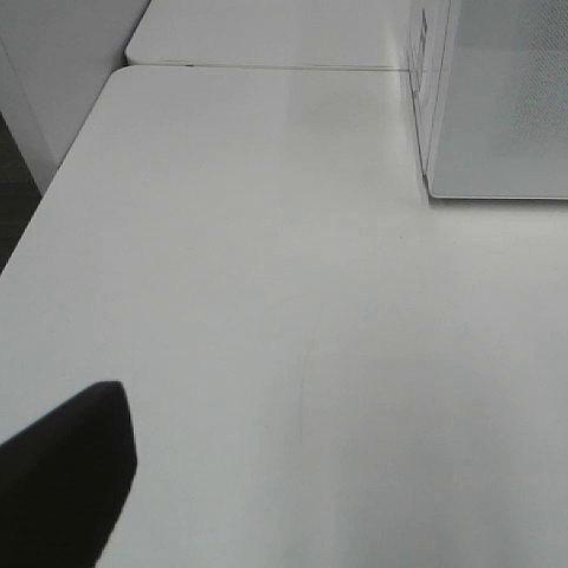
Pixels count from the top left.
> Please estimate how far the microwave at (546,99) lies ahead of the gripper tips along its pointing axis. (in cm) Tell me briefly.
Roughly 35.7 cm ahead of the tips.
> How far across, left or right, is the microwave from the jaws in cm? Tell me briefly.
For the microwave: 14.9 cm to the right.
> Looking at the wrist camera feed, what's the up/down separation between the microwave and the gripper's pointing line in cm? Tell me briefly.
Around 2.6 cm up, I think.
